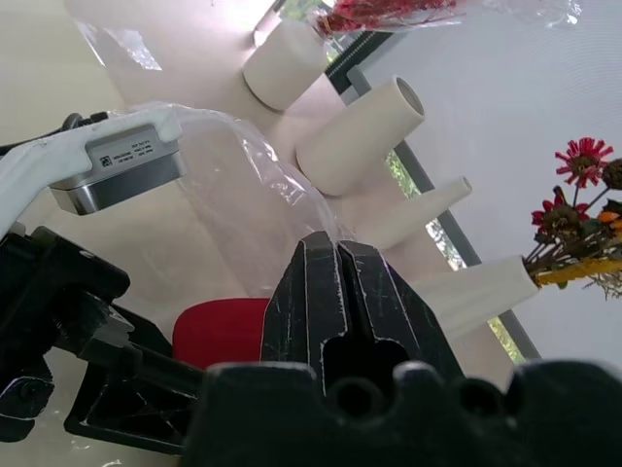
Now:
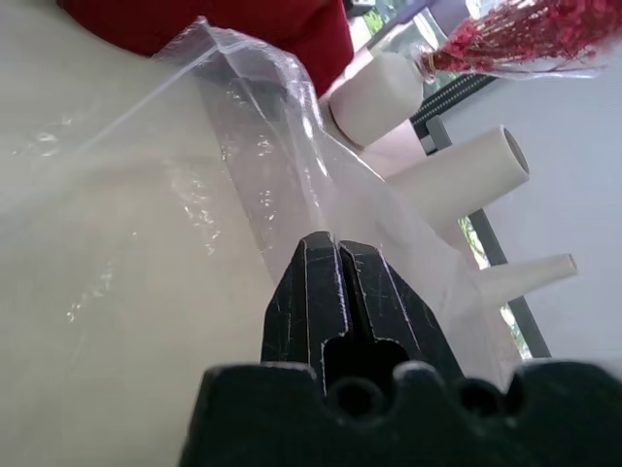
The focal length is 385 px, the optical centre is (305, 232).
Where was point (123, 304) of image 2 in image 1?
hidden
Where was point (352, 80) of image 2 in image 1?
[262, 47]
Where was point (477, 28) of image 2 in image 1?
out of view
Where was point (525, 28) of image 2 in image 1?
out of view
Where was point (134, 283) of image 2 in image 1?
hidden
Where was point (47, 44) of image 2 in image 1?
out of view
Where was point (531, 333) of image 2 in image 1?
[464, 249]
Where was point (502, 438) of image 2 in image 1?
on the gripper
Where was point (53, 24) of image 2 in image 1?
out of view
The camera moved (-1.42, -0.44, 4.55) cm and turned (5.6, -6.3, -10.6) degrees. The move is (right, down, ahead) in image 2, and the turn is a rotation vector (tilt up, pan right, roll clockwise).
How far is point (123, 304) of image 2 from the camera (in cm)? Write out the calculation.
In image 1: hidden, so can't triangulate
Depth ≈ 17.2 cm
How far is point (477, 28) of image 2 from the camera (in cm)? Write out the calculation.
In image 1: out of view, so can't triangulate
Depth ≈ 29.3 cm
